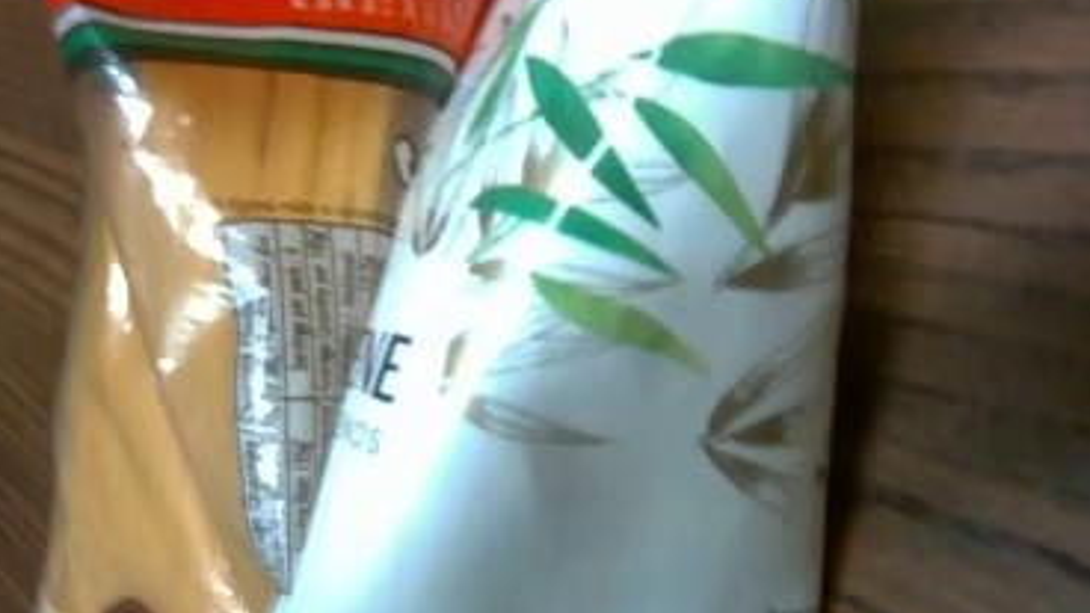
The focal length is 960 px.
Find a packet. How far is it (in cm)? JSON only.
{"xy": [567, 534], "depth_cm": 8.8}
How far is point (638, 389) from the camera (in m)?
0.09
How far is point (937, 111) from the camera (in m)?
0.10
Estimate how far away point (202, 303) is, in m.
0.11
